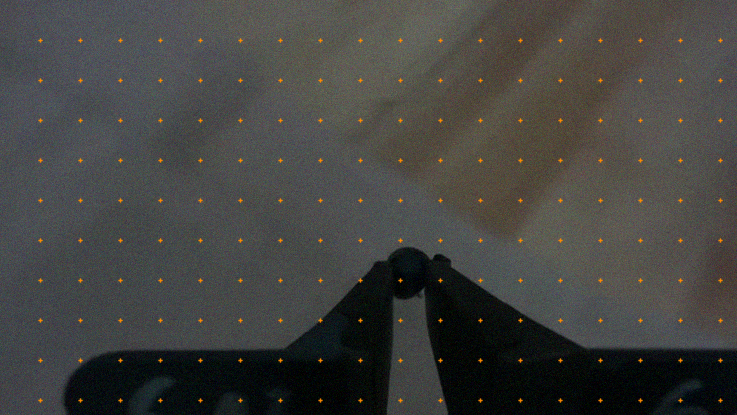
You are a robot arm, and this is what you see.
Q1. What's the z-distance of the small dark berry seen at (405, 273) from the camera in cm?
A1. 10.2 cm

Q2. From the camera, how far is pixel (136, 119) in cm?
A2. 11.9 cm

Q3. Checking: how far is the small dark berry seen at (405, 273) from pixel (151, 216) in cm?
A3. 8.0 cm

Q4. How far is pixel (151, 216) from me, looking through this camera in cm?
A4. 11.4 cm

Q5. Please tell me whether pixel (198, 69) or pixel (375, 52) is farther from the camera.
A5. pixel (375, 52)

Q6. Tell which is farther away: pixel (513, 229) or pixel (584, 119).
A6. pixel (584, 119)

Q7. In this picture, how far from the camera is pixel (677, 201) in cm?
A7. 19.0 cm

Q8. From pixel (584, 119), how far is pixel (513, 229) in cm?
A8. 7.6 cm

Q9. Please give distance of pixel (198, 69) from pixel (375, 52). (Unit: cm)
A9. 7.1 cm

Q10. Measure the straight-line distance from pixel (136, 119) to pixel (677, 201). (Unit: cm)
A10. 24.5 cm

